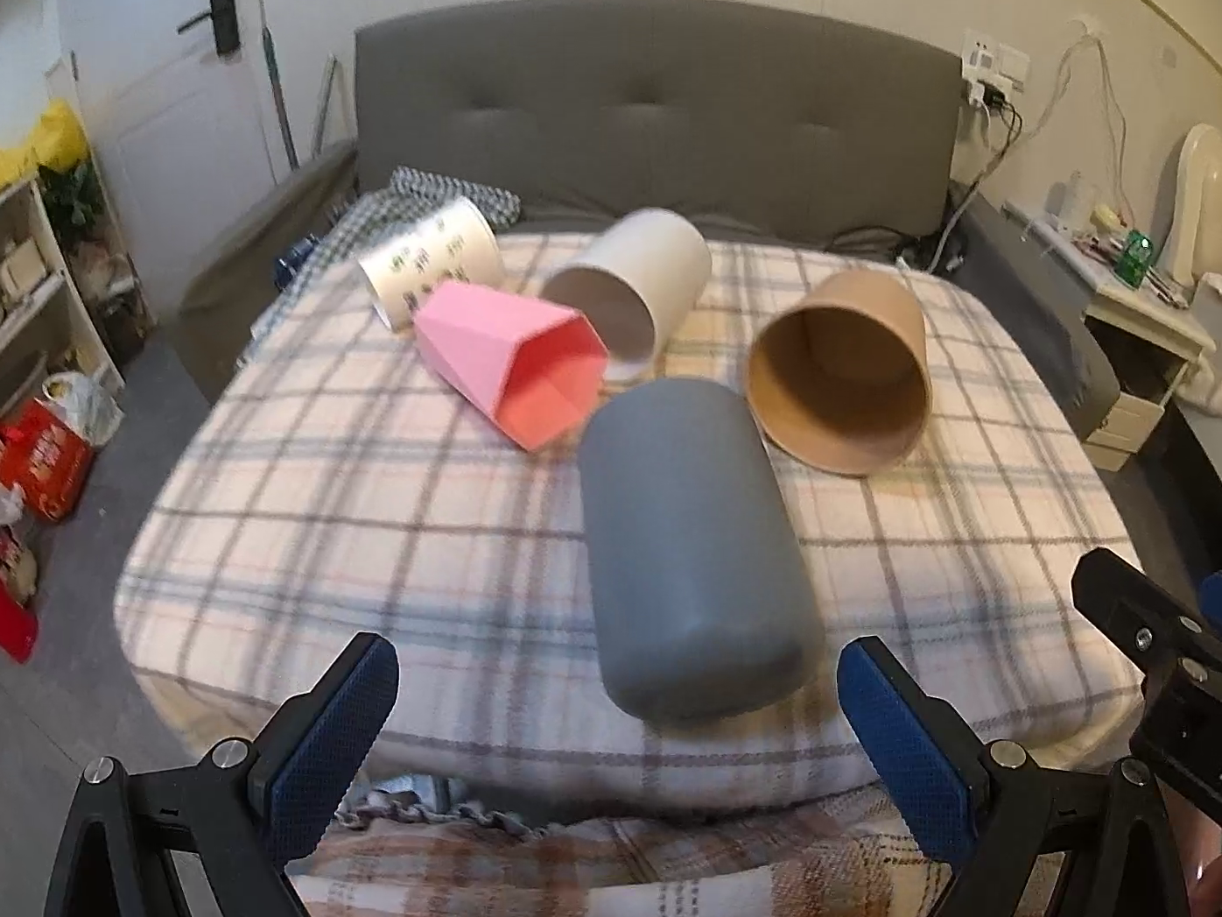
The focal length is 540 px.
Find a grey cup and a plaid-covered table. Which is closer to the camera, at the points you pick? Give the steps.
Grey cup: at (689, 553), depth ≈ 14.7 cm
Plaid-covered table: at (374, 518), depth ≈ 23.0 cm
Compare the depths: 14.7 < 23.0
Closer to the camera: grey cup
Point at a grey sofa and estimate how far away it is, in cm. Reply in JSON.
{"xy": [654, 116], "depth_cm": 77.6}
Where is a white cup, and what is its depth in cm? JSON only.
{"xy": [636, 286], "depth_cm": 24.3}
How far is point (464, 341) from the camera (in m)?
0.24
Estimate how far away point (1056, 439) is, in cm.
27.6
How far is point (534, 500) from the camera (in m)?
0.24
